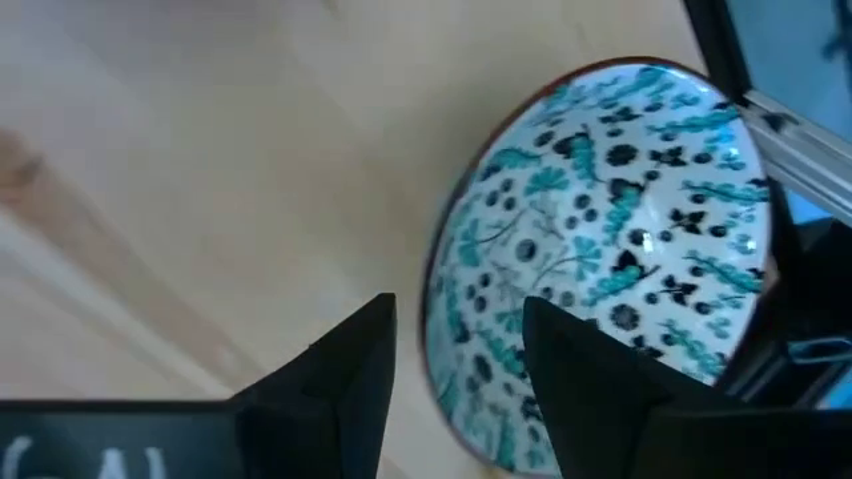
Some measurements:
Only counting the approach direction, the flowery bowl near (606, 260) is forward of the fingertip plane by 6 cm.
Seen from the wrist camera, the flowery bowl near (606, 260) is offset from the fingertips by 6 cm to the right.
